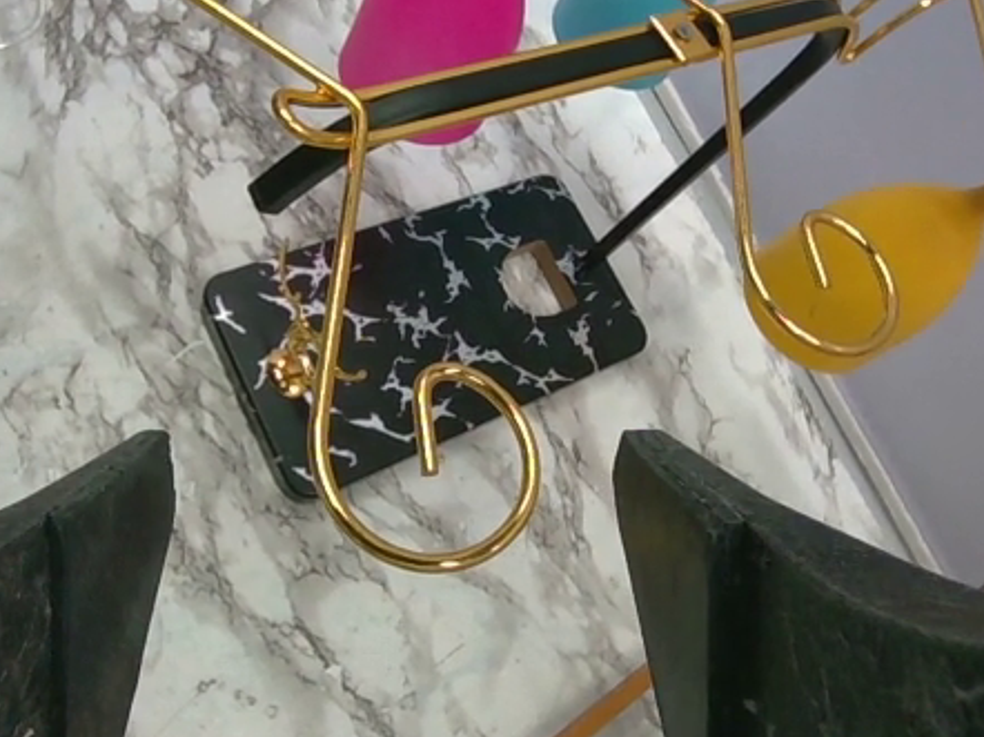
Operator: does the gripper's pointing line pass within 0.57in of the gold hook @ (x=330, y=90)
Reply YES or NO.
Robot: NO
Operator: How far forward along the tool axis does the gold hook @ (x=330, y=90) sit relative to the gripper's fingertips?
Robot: 0.132m
